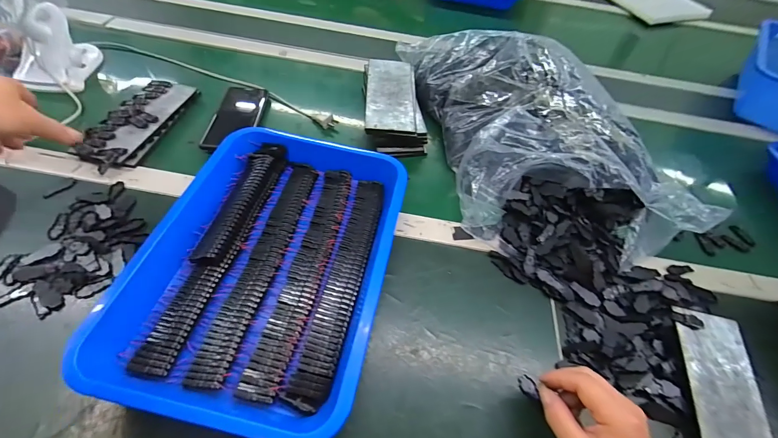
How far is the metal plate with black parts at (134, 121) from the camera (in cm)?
53.1
